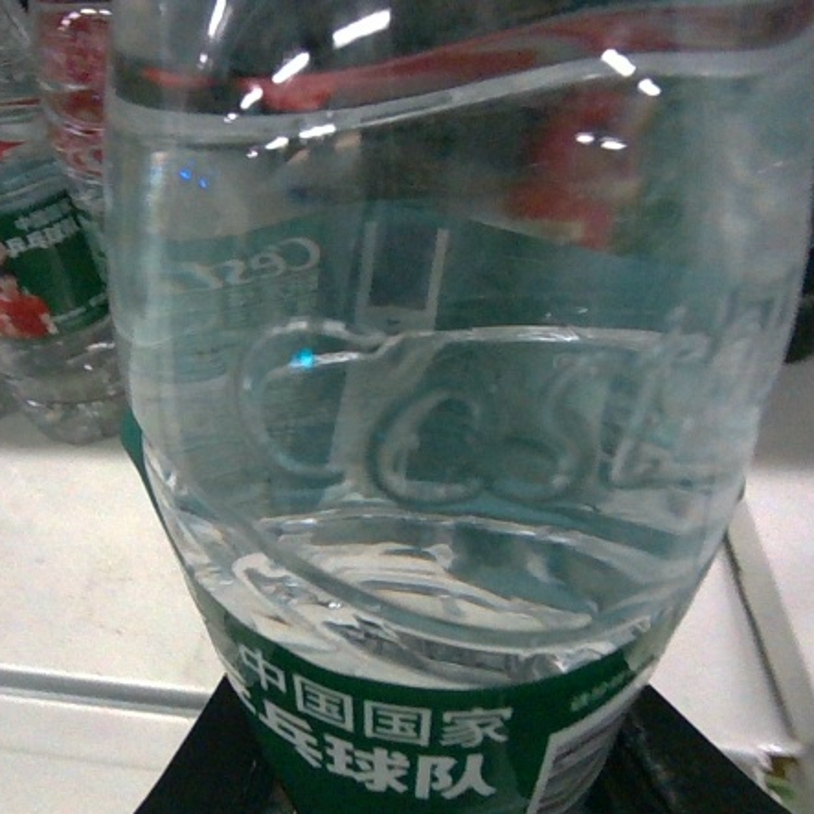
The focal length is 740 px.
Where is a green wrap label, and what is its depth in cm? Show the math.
Location: (22, 261)
Edges: (5, 211), (48, 334)
Apparent size = √((48 - 5)² + (334 - 211)²) = 130 px
Physical size ≈ 5.0 cm
Distance = focal length · physical size / apparent size = 740 · 5.0 / 130 = 28.5 cm
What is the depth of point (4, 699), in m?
0.257
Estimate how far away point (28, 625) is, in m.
0.271
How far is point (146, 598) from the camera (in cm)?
27.6
